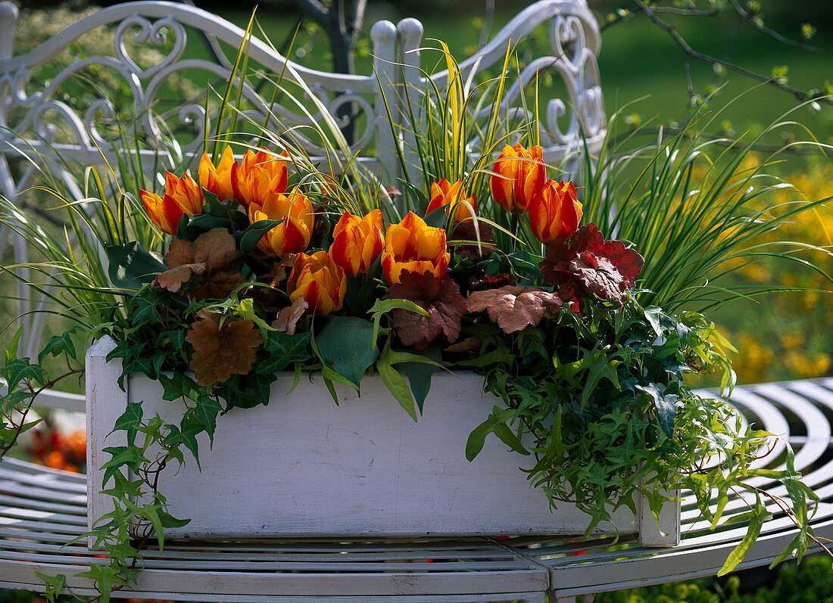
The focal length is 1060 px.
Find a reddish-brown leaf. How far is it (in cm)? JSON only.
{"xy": [591, 265], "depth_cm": 104.9}
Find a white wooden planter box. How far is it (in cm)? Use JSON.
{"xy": [344, 467], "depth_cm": 108.4}
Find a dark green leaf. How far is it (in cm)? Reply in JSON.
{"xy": [347, 346], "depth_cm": 104.5}
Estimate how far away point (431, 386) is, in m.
1.080
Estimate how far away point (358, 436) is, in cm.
108.1
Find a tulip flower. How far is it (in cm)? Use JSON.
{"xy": [414, 249], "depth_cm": 104.8}
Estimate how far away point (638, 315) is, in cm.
107.8
